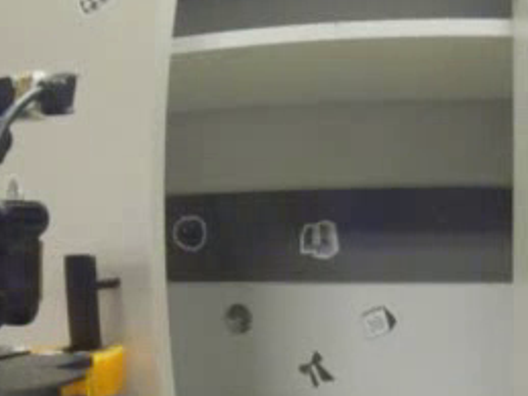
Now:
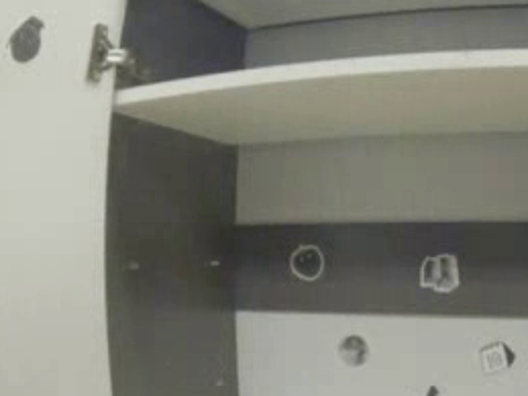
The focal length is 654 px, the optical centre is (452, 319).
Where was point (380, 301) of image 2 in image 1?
[262, 269]
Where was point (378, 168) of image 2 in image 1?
[257, 139]
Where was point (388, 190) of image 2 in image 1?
[267, 161]
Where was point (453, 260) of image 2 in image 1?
[332, 227]
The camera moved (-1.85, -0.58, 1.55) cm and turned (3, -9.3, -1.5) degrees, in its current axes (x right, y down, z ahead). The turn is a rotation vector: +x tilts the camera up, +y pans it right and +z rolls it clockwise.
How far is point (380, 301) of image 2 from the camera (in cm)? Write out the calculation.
Same point in image 1: (262, 269)
Lens distortion: too large to triangulate
Estimated depth ≈ 84.4 cm
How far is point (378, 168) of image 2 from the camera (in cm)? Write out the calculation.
Same point in image 1: (257, 139)
Lens distortion: too large to triangulate
Estimated depth ≈ 81.9 cm
